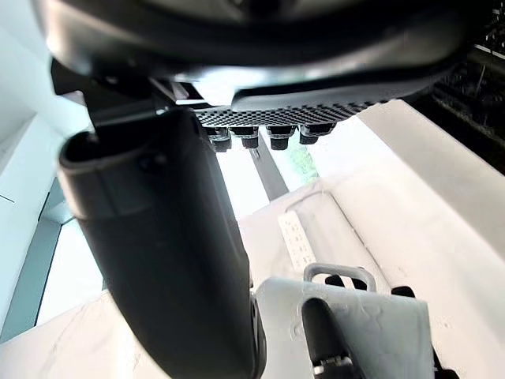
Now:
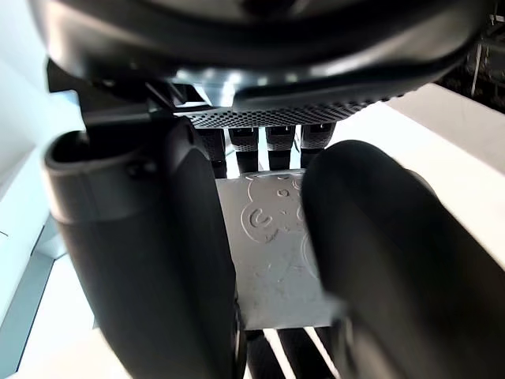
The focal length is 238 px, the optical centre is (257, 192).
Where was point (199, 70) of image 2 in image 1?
on the gripper
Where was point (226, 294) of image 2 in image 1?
on the gripper
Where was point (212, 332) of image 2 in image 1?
on the gripper
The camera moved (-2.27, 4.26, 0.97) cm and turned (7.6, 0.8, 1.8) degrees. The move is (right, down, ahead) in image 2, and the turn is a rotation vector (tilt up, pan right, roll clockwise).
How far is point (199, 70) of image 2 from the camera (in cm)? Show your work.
Same point in image 1: it moves with the camera, so can't triangulate
Estimated depth ≈ 5.2 cm
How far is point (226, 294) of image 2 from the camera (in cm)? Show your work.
Same point in image 1: it moves with the camera, so can't triangulate
Estimated depth ≈ 7.0 cm
